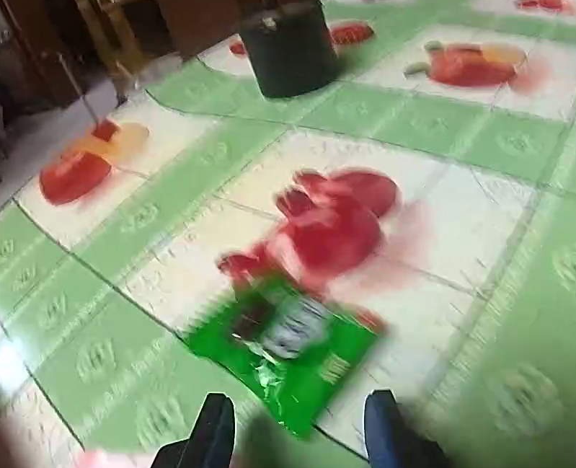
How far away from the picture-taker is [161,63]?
74.67 inches

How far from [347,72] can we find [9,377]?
0.283 meters

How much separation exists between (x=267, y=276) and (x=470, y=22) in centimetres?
31.0

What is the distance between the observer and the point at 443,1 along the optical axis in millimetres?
397

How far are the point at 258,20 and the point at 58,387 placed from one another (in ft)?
0.793

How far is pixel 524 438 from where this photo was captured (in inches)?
4.02

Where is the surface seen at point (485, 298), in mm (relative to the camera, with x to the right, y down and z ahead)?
(68, 21, 140)

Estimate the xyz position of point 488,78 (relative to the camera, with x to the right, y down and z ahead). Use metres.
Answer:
(0.126, -0.103, 0.253)

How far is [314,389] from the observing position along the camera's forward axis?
0.124 metres

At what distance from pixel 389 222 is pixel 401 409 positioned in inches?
3.23

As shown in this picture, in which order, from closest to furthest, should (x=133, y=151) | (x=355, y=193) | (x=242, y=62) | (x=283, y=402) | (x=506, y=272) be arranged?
1. (x=283, y=402)
2. (x=506, y=272)
3. (x=355, y=193)
4. (x=133, y=151)
5. (x=242, y=62)

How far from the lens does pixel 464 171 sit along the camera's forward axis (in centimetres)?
19.1

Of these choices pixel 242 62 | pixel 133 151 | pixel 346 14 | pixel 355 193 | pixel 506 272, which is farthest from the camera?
pixel 346 14

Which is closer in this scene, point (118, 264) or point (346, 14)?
point (118, 264)

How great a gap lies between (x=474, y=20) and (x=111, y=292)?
14.16 inches

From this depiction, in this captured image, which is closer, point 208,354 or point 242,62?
point 208,354

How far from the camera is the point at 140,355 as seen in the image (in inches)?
6.46

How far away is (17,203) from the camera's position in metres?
0.282

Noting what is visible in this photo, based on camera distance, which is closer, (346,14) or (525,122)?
(525,122)

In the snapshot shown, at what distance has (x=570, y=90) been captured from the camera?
22.5 cm

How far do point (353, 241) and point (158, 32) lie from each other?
2098 mm

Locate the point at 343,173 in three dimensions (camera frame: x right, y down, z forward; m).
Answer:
(0.027, -0.029, 0.213)

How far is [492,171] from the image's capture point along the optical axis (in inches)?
7.35
